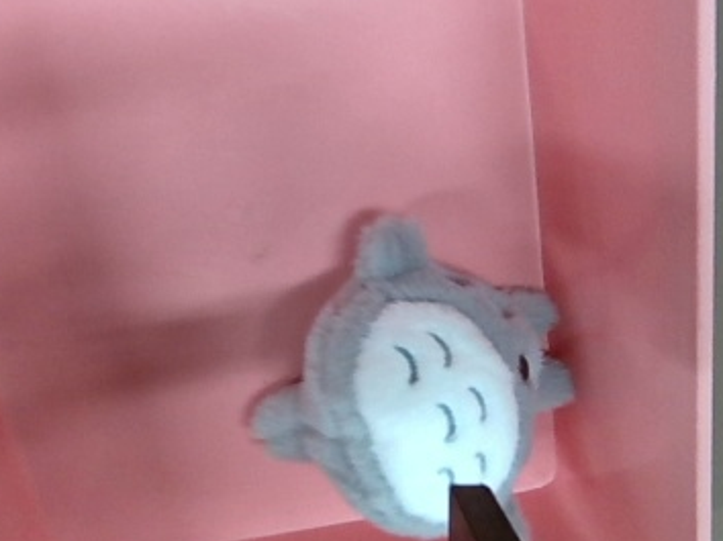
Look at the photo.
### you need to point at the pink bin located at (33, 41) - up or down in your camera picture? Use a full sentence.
The gripper, to aim squarely at the pink bin, must move in the image up.

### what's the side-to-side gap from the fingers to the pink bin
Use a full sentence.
Compared with the fingertips, the pink bin sits off to the side by 6.7 cm to the left.

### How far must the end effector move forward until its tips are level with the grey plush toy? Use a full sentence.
Moving straight along its axis, the tool tip reaches the level of the grey plush toy after 7.2 cm.

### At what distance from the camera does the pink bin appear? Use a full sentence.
In this image, the depth of the pink bin is roughly 26.5 cm.

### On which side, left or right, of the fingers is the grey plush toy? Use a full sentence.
The side of the gripper that the grey plush toy is on is the right.

